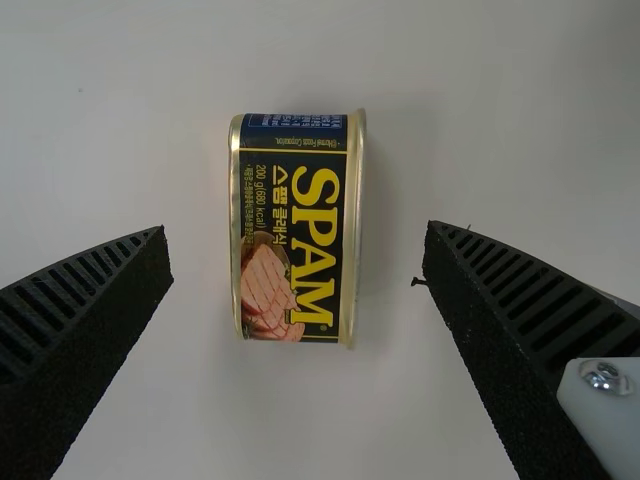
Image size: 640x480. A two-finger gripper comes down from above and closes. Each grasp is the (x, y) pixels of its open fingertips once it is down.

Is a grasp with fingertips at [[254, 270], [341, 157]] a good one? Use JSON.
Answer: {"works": false, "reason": "too_narrow"}

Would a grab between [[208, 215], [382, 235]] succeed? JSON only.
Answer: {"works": true}

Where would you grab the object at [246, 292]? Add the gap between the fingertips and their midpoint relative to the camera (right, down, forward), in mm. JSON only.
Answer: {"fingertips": [[215, 222], [376, 227]], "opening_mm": 74, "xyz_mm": [-11, -7, 181]}

